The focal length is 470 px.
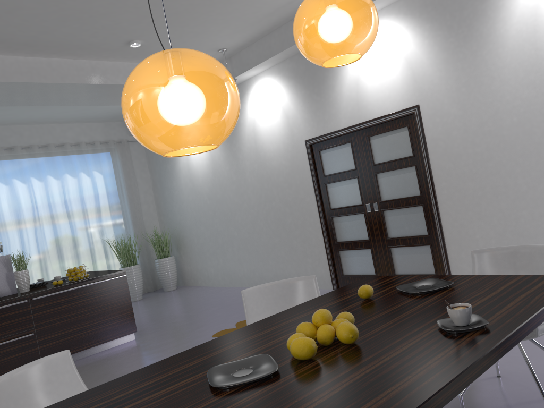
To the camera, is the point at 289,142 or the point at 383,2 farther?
the point at 289,142

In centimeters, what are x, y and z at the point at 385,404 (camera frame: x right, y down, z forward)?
(28, 50, 117)

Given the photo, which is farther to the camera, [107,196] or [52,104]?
[107,196]

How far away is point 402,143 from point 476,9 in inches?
59.6

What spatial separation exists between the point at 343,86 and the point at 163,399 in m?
4.92

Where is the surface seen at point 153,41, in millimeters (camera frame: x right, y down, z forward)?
(-1426, -1964, 5683)

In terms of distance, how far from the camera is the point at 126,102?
52.5 inches

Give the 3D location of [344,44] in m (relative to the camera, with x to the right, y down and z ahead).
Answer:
(0.29, -0.63, 1.86)

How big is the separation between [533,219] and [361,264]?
7.16 ft

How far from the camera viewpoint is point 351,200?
236 inches

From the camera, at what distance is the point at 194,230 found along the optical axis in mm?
8845

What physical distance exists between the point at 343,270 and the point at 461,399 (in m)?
3.67

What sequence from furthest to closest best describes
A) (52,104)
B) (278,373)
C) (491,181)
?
1. (52,104)
2. (491,181)
3. (278,373)

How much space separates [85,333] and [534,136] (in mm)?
5039

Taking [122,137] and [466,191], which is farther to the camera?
[122,137]

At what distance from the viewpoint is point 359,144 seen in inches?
227

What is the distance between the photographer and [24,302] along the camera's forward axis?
16.1 ft

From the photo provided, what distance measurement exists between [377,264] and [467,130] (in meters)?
1.95

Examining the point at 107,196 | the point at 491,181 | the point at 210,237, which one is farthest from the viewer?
the point at 107,196

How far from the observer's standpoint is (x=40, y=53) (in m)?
5.42

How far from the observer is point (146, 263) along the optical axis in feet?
31.1

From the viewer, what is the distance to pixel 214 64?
135cm

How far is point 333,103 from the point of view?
594 centimetres
